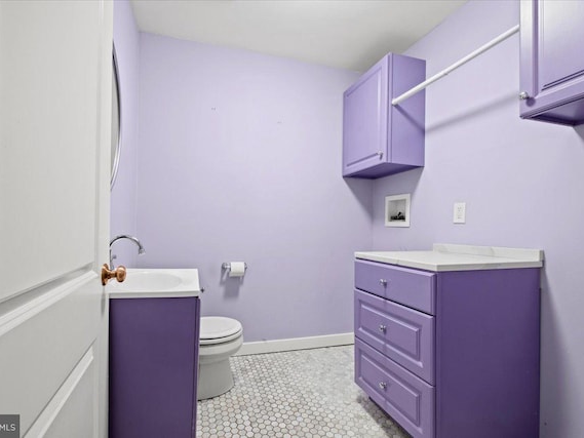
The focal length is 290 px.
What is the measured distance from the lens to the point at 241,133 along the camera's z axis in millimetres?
2283

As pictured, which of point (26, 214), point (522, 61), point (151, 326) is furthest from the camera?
point (522, 61)

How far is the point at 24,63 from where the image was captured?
0.35m

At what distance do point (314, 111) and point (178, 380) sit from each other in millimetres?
2169

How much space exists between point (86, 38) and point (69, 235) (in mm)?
387

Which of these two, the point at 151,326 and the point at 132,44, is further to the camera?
the point at 132,44

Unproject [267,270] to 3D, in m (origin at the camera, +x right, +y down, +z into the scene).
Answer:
(-0.20, 0.41, 2.35)

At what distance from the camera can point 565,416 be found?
1.32 m

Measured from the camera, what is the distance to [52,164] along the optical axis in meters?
0.43

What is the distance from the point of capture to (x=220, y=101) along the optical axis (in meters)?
2.23

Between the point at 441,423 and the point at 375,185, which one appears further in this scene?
the point at 375,185

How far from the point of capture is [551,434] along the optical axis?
53.7 inches

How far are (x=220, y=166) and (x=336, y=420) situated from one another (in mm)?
1785

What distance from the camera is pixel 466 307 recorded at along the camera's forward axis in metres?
1.28

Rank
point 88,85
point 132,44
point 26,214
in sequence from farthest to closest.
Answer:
point 132,44, point 88,85, point 26,214

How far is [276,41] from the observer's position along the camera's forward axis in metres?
2.18

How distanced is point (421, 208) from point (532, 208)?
698mm

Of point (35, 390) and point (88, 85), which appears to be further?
point (88, 85)

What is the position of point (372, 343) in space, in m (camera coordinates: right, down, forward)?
(0.43, 0.67, 1.61)

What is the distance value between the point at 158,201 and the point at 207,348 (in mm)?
1088

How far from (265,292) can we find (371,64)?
2.10 m

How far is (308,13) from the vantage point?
6.21ft

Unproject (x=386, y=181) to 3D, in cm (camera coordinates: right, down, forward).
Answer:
(78, -32, 250)
